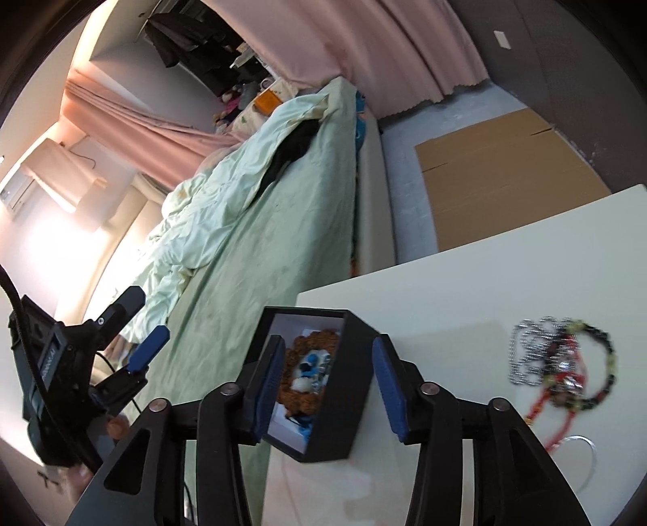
Quick check: how far is the spot at pixel (170, 258) from the spot at pixel (284, 298)? Answer in millimeters. Leave out the unit.
614

Tell me which of the spot at pixel (170, 258) and the spot at pixel (288, 489) is more distant from the lens.
spot at pixel (170, 258)

what depth is the spot at pixel (286, 281) at
Answer in millimeters. Leave out the unit.
357

Depth order question: does the spot at pixel (203, 115) come after the spot at pixel (284, 298) going away from the camera? Answer yes or no.
Yes

What's the distance from my viewpoint to the spot at pixel (165, 328)? Answer in millimeters. Leave out the unit.
206

distance from the spot at pixel (203, 115) to the spot at pixel (165, 328)? Answer in millimeters. Leave out the unit.
2268

From where this photo was taken, how far away is the spot at pixel (229, 96)? Answer in millimeters. Leave out the unit.
1789

